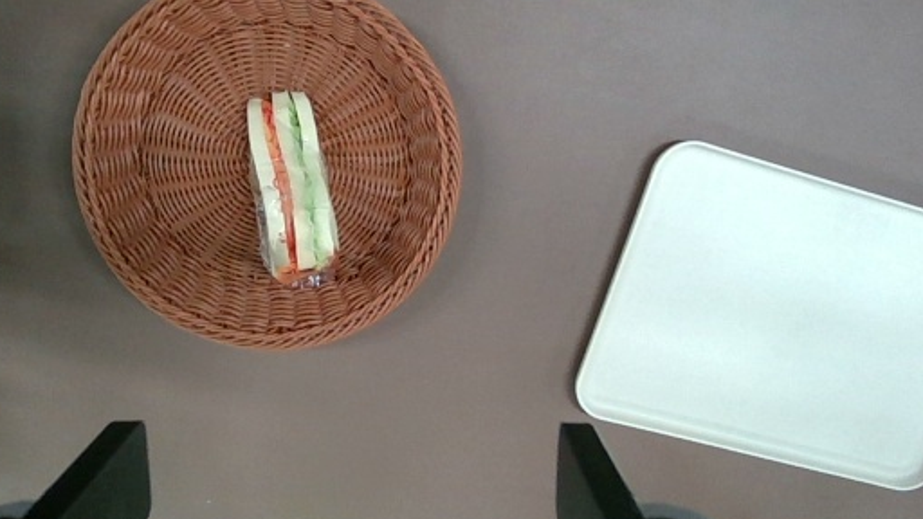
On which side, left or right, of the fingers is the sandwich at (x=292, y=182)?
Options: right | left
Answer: left
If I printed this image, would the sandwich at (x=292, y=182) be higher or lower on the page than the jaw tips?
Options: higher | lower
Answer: higher
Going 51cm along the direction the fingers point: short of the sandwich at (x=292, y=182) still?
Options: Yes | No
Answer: No
